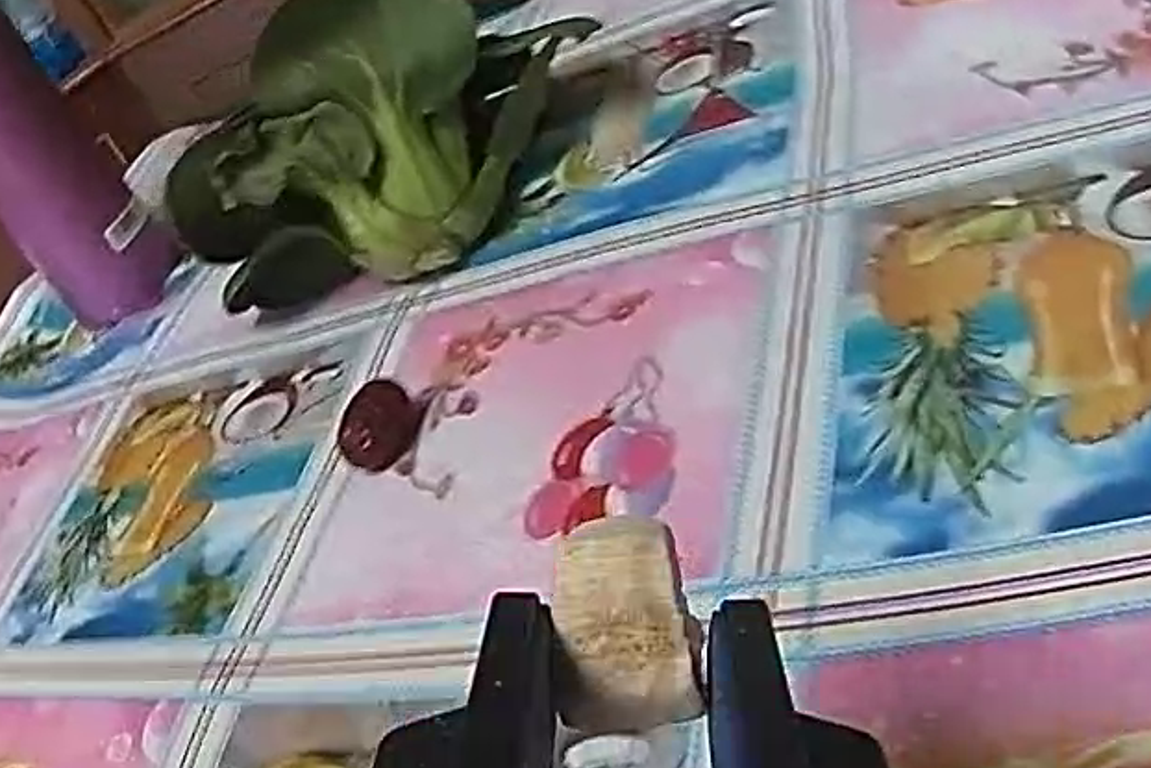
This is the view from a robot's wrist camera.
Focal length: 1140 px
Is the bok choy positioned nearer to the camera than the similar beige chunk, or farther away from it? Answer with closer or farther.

Farther.

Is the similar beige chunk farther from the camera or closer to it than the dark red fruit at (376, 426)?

Closer.

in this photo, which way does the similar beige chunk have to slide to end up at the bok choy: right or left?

Left.

